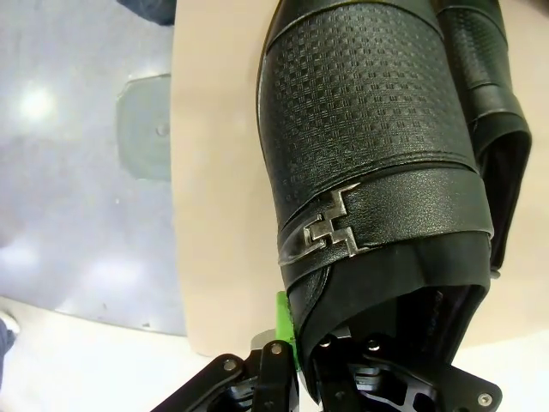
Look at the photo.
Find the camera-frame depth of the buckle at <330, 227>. The camera is 9.9 cm from the buckle at <330, 227>.
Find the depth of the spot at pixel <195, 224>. The camera is 27.8 cm from the spot at pixel <195, 224>.
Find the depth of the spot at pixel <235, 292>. The camera is 30.7 cm from the spot at pixel <235, 292>.
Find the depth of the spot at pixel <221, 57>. The camera is 22.1 cm from the spot at pixel <221, 57>.
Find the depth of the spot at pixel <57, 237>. The camera is 122.8 cm from the spot at pixel <57, 237>.
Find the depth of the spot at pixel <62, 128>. The camera is 103.0 cm from the spot at pixel <62, 128>.
